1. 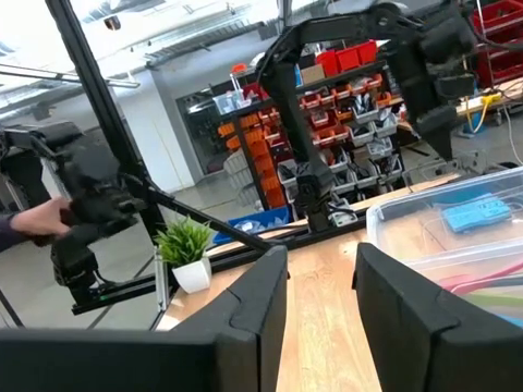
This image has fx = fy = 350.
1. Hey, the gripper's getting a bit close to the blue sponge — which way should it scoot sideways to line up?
Right
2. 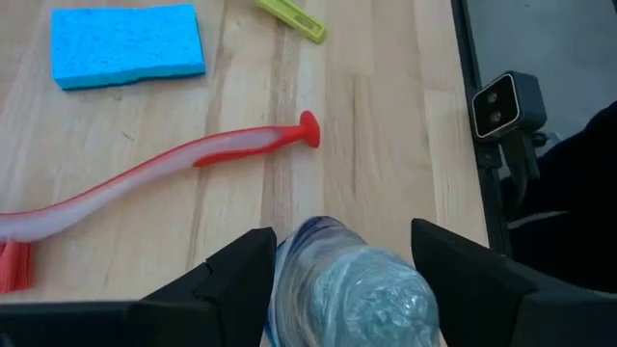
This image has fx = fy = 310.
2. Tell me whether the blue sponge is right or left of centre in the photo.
Left
